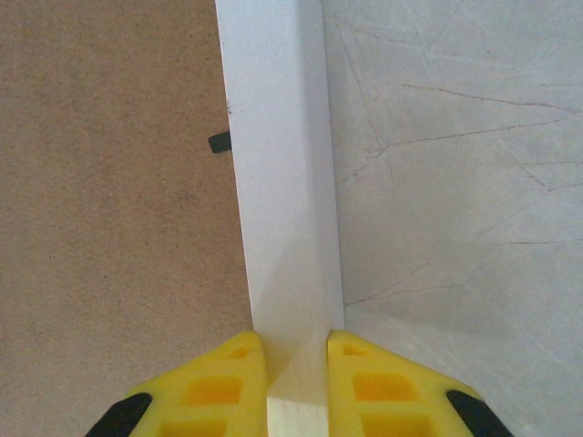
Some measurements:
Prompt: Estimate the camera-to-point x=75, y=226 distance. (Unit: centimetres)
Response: 13.6 cm

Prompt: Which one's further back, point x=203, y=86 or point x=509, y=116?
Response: Point x=203, y=86

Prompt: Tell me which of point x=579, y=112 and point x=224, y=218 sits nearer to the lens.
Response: Point x=579, y=112

